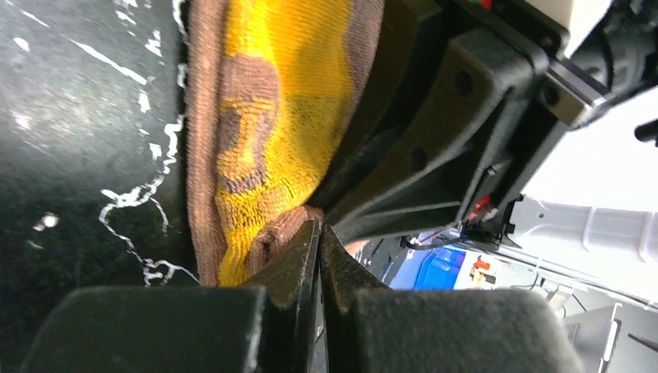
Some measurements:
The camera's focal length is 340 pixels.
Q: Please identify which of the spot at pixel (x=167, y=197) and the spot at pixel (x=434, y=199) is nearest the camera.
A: the spot at pixel (x=167, y=197)
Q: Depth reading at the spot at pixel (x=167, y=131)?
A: 102 mm
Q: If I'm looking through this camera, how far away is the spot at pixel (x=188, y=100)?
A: 103 mm
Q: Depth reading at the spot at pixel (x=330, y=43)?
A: 142 mm
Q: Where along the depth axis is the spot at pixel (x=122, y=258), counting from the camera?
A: 100 mm
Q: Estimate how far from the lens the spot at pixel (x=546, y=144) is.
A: 118 mm
